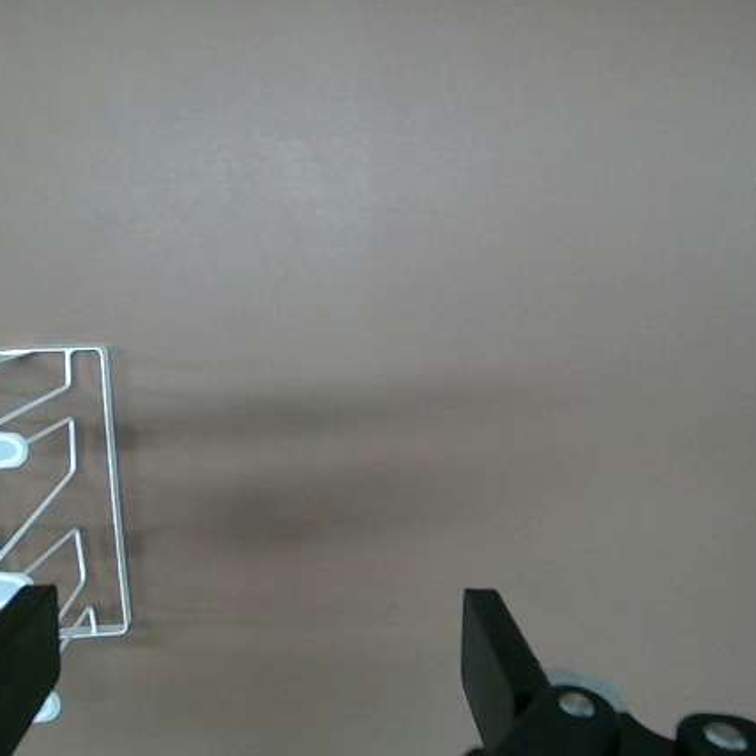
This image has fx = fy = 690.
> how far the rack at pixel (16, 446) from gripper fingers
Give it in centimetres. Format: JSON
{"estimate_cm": 24.7}
